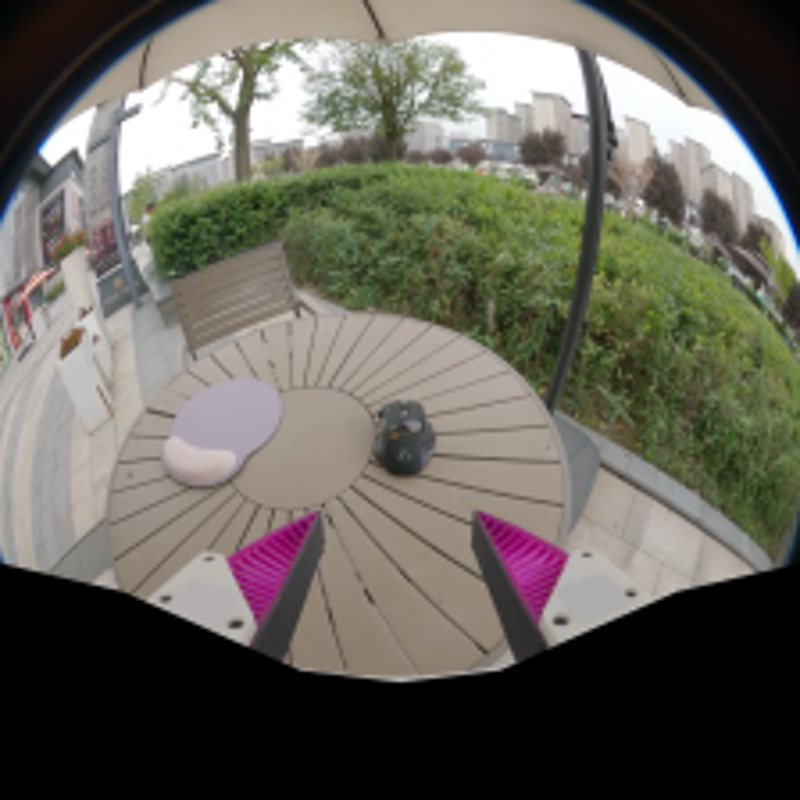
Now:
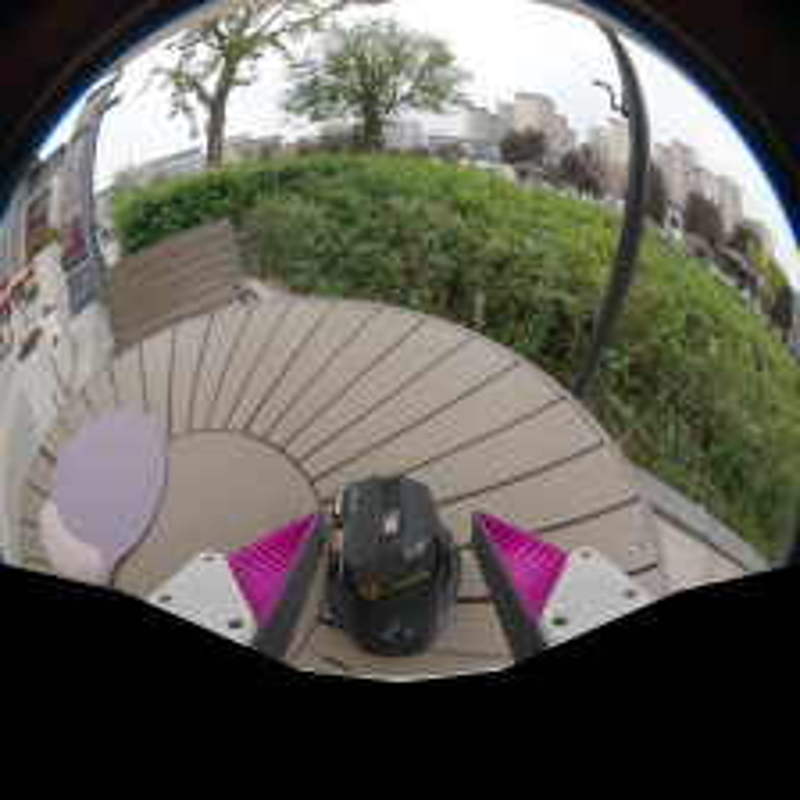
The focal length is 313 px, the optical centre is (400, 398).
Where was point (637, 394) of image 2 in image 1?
[630, 387]
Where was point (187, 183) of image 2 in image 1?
[220, 196]
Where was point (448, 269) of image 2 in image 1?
[464, 279]
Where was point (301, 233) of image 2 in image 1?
[334, 246]
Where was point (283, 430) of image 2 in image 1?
[350, 387]
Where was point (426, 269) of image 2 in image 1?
[445, 279]
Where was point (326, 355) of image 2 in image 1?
[370, 350]
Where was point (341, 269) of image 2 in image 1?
[370, 278]
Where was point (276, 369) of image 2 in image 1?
[341, 357]
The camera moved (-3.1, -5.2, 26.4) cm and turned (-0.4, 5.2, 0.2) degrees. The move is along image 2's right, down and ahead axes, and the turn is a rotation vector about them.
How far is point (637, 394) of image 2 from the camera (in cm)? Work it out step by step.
Same point in image 1: (630, 387)
Lens distortion: too large to triangulate
Depth ≈ 111.5 cm
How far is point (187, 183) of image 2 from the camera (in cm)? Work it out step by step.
Same point in image 1: (220, 196)
Lens distortion: too large to triangulate
Depth ≈ 191.1 cm
